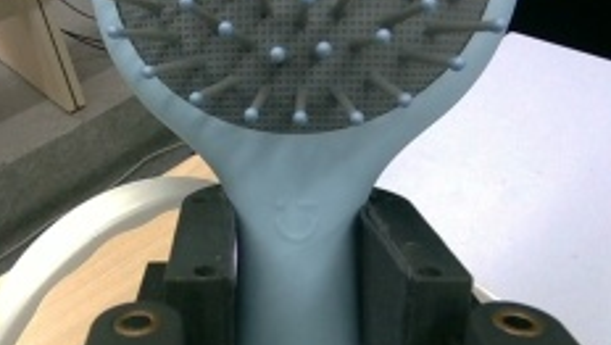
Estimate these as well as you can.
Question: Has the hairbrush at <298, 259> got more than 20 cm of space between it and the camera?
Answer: Nope

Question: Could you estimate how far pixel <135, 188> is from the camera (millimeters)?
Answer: 110 mm

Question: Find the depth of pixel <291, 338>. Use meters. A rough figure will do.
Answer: 0.09 m

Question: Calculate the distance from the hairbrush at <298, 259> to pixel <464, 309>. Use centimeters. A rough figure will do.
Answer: 3 cm

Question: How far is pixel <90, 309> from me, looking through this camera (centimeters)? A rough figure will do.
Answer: 31 cm

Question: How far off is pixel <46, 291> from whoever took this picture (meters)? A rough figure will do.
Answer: 0.10 m

